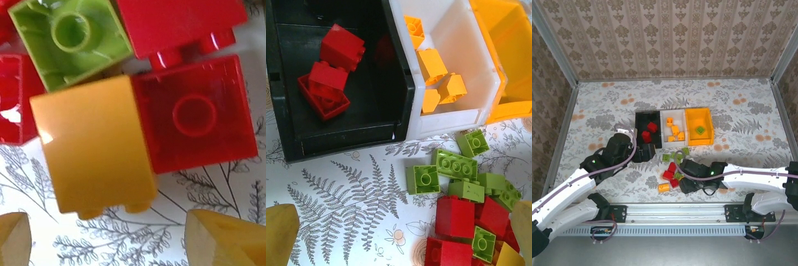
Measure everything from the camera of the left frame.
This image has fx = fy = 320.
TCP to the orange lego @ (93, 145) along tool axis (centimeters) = 1.2
